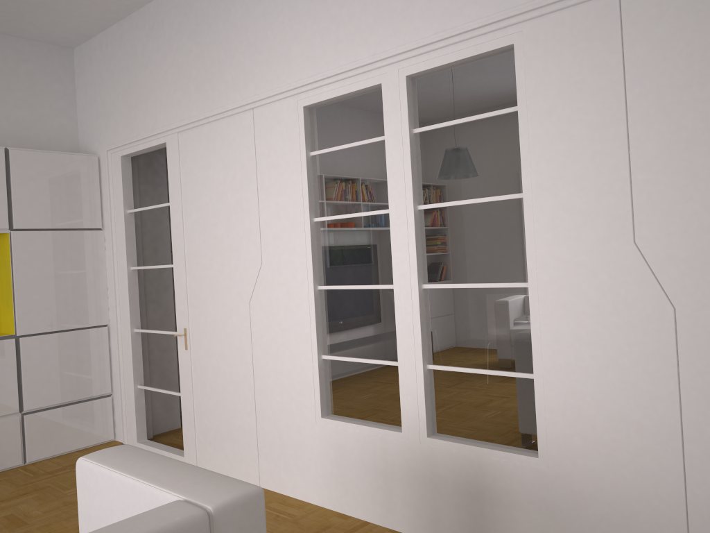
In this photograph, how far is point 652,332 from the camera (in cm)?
239

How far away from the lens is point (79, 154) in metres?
5.22

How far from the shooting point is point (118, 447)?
84.5 inches

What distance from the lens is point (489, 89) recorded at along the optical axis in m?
2.87

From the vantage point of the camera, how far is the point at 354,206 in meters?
3.45

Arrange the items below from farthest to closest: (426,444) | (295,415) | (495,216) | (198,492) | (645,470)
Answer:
(295,415) > (426,444) > (495,216) > (645,470) > (198,492)

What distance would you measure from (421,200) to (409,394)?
3.30 feet

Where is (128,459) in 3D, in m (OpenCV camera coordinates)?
(-0.74, 0.67, 2.01)

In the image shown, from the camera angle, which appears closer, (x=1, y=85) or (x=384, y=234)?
(x=384, y=234)

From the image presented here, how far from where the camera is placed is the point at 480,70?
114 inches

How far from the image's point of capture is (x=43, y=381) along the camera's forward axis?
4899 millimetres

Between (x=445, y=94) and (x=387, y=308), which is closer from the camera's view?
(x=445, y=94)

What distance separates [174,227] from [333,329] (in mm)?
1689

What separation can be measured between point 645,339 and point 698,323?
7.9 inches

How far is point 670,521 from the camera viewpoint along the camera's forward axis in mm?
2367

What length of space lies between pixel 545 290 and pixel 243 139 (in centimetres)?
224

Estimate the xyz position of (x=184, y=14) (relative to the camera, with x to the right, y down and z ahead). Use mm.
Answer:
(-1220, -1714, 4406)

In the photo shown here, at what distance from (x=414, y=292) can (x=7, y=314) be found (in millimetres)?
3510

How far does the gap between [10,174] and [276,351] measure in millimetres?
2682

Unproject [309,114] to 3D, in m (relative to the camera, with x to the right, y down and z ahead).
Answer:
(-0.27, -0.83, 3.66)

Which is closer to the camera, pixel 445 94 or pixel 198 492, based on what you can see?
pixel 198 492

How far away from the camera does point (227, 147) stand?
4.13 meters

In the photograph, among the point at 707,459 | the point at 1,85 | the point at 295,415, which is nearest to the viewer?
the point at 707,459
